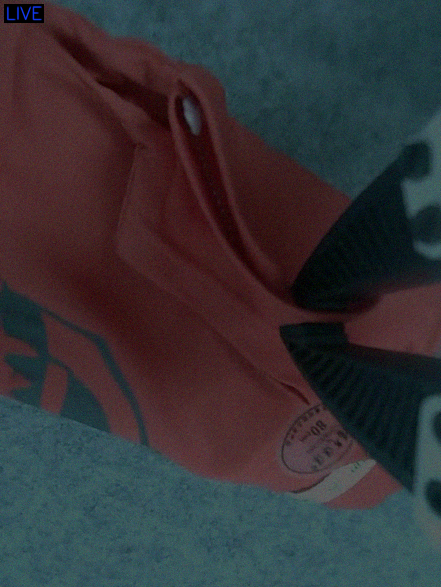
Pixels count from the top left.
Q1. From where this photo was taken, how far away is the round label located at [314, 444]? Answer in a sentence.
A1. I'd estimate 16.1 centimetres.

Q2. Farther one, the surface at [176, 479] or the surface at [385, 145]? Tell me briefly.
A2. The surface at [176, 479], I'd say.

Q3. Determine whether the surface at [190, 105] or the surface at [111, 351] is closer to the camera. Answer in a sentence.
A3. The surface at [190, 105] is closer to the camera.

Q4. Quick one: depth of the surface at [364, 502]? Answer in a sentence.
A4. The depth is 17.0 centimetres.

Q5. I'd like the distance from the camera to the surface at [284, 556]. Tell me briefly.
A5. Estimated at 21.2 centimetres.

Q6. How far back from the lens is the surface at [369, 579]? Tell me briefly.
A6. Around 22.2 centimetres.

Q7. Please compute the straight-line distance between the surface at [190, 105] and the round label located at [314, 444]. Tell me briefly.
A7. roughly 12.9 centimetres

